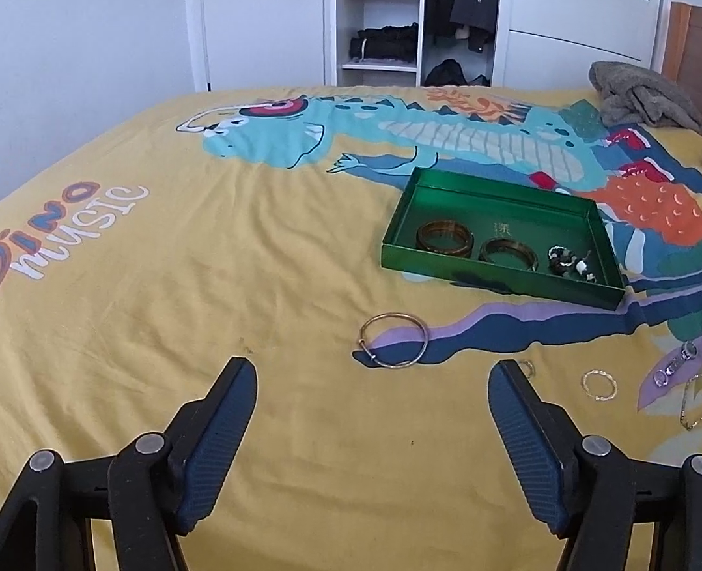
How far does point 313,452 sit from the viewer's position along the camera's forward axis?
305mm

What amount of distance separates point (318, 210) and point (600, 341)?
1.343 feet

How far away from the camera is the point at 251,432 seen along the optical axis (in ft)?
1.043

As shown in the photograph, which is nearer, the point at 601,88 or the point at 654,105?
the point at 654,105

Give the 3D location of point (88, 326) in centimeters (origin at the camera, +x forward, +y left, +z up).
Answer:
(38.2, 29.7, -5.2)

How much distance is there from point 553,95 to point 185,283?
4.219 feet

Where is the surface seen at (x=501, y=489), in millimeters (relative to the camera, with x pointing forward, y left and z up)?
(269, -114, -162)

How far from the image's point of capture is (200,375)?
0.355 m

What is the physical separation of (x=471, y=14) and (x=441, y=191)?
1.246 metres

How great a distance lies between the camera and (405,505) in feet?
0.879

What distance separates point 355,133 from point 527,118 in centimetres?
50.0

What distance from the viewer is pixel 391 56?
1629 mm

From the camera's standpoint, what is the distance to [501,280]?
1.423 feet

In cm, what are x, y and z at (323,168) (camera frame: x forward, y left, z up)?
(67.7, 4.8, 20.3)

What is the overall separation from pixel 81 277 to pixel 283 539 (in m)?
0.418

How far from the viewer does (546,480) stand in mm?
70

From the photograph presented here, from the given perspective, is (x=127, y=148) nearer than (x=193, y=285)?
No

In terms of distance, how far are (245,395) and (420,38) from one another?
178.0cm

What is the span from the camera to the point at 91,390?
12.69 inches

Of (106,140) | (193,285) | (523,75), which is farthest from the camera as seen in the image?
(523,75)

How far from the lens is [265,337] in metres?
0.397

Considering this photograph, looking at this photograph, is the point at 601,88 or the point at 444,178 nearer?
the point at 444,178

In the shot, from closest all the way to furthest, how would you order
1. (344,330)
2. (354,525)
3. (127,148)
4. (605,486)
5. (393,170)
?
(605,486) → (354,525) → (344,330) → (393,170) → (127,148)
